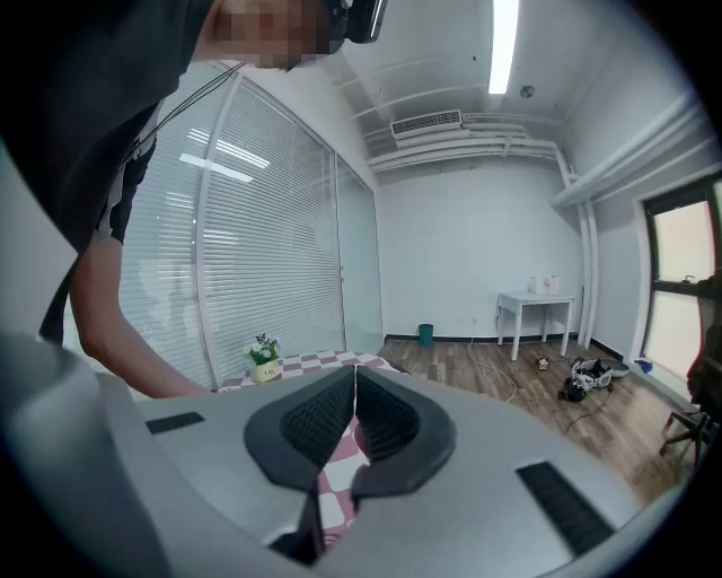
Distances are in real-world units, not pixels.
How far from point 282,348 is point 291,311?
223mm

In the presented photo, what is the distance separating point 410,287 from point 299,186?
6.106ft

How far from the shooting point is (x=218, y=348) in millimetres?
571

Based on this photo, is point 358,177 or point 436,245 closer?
point 358,177

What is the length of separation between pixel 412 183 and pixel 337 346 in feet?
7.74

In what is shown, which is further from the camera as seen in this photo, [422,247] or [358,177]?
[422,247]

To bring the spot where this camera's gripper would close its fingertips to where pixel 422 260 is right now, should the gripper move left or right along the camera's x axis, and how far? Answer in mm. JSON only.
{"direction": "right", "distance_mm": 850}

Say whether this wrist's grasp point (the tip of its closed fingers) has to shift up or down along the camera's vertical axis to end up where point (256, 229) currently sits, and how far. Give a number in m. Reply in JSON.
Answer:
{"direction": "up", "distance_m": 0.336}

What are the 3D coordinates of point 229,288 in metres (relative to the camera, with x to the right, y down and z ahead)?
(-0.578, 0.011, 0.641)

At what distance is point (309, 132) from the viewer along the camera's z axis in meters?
1.05

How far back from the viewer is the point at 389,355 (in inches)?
81.74

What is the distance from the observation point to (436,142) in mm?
1626

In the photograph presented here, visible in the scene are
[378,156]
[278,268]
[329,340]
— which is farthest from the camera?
[378,156]

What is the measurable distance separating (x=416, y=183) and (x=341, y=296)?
199.4cm

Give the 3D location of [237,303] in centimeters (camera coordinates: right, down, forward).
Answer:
(-56.4, 7.8, 67.7)

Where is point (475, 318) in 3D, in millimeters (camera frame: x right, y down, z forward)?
(1553, 447, 2043)

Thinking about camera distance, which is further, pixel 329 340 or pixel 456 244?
pixel 456 244

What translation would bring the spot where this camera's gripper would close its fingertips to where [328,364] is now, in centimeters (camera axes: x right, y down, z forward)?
(-14.3, 30.9, 63.7)

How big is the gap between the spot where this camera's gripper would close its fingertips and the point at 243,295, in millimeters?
806

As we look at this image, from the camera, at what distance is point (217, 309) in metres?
0.59

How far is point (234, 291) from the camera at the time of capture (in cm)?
66.1

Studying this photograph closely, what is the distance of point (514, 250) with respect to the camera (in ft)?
5.78

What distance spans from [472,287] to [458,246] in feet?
1.87

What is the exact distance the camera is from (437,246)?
7.100 feet

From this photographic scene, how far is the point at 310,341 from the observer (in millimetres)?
1101

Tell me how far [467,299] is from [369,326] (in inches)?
53.78

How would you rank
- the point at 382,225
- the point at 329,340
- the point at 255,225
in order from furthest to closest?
1. the point at 382,225
2. the point at 329,340
3. the point at 255,225
